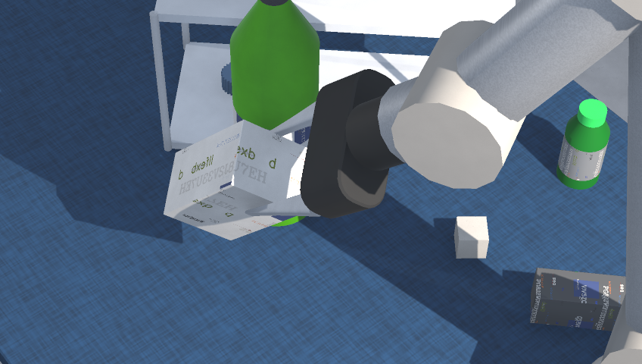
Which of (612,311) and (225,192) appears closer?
(225,192)

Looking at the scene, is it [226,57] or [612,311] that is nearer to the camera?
[612,311]

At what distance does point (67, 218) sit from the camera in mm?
1482

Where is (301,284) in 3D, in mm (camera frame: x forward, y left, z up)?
(1429, 20, -108)

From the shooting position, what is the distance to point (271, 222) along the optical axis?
1324mm

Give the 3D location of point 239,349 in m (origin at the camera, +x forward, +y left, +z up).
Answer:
(1.376, 0.082, -0.170)

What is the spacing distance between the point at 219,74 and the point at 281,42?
332 mm

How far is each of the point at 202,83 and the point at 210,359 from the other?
377 millimetres

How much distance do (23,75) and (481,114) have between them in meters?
0.78

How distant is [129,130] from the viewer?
156.7cm

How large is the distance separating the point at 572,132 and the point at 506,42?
0.50 meters

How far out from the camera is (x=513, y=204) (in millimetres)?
1504

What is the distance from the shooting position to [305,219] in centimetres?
148.6

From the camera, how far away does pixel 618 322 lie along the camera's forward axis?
122.5cm

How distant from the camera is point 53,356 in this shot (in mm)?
1368

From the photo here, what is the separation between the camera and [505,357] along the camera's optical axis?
1.38m

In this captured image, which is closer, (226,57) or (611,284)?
(611,284)
